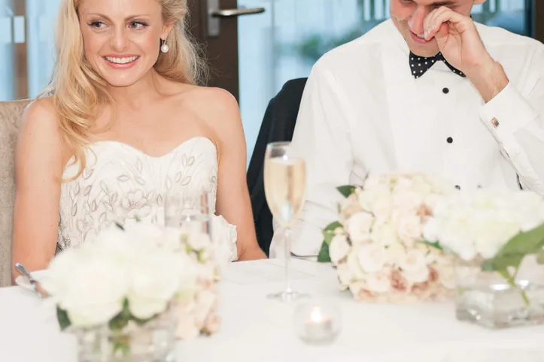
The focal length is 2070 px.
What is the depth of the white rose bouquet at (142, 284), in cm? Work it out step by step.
Edges: (40, 279), (219, 278)
Real size parallel to the image plane ≈ 22.5 cm
Apparent size = sqrt((219 - 40)^2 + (279 - 278)^2) = 179 px
Depth = focal length * real size / apparent size = 2070 * 22.5 / 179 = 260.2 cm
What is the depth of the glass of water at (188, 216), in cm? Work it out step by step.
Edges: (202, 189), (202, 233)
Real size parallel to the image plane ≈ 6.0 cm
Apparent size = 233 - 189 = 44 px
Depth = focal length * real size / apparent size = 2070 * 6.0 / 44 = 282.3 cm
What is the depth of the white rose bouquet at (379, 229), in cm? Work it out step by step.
Edges: (318, 259), (451, 259)
Real size parallel to the image plane ≈ 18.3 cm
Apparent size = 451 - 318 = 133 px
Depth = focal length * real size / apparent size = 2070 * 18.3 / 133 = 284.8 cm
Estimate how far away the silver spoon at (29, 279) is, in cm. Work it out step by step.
Edges: (15, 264), (43, 294)
Real size parallel to the image plane ≈ 6.0 cm
Apparent size = sqrt((43 - 15)^2 + (294 - 264)^2) = 41 px
Depth = focal length * real size / apparent size = 2070 * 6.0 / 41 = 302.9 cm
